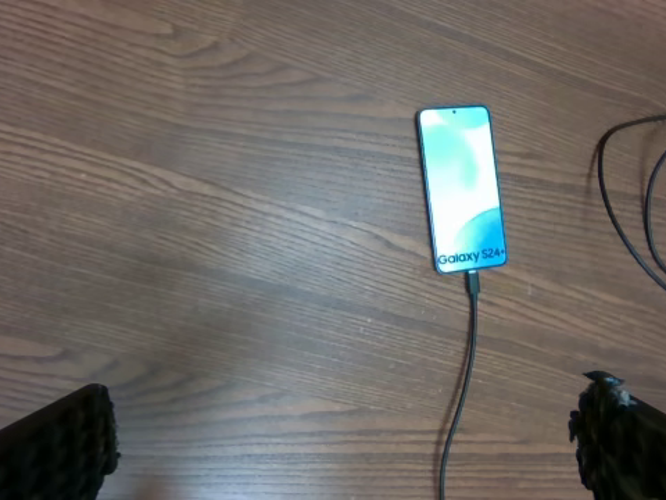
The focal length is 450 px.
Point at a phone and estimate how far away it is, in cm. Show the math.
Pixel: (453, 125)
Edges: (452, 108), (472, 269)
Span in pixels = √((472 - 452)² + (269 - 108)²) = 162 px
Real span ≈ 15.5 cm
Depth = focal length · real span / span in pixels = 450 · 15.5 / 162 = 43.1 cm
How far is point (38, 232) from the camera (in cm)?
35.8
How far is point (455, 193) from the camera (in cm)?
42.8
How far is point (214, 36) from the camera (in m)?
0.39
